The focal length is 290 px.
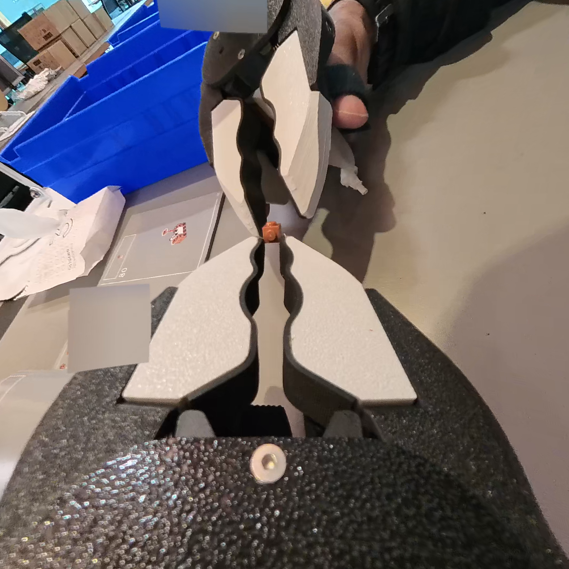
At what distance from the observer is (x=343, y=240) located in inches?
7.98

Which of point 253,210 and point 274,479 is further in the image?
point 253,210

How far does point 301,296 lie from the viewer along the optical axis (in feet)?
0.302

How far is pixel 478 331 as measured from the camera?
0.147 meters

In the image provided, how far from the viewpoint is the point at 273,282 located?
207mm

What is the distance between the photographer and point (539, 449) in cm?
12.1

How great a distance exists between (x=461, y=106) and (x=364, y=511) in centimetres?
27.7

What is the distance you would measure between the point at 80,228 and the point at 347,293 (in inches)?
12.59

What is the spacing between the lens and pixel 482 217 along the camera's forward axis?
0.570 ft

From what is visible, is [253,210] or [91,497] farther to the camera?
[253,210]

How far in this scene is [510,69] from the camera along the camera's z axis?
22.3 cm

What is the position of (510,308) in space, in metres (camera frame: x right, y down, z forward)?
(0.109, 0.010, 0.147)

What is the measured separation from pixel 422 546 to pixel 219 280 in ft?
0.253

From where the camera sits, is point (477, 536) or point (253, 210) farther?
point (253, 210)

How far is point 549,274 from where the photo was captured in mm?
148

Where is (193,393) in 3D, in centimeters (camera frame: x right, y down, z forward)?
(-2.0, 2.3, 6.5)

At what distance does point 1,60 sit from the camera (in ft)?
6.342

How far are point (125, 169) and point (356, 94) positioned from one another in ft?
0.945

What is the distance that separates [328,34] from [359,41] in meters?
0.081

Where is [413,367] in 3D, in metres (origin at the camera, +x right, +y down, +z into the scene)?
(0.030, 0.019, 0.072)

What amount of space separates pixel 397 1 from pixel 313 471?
294 mm
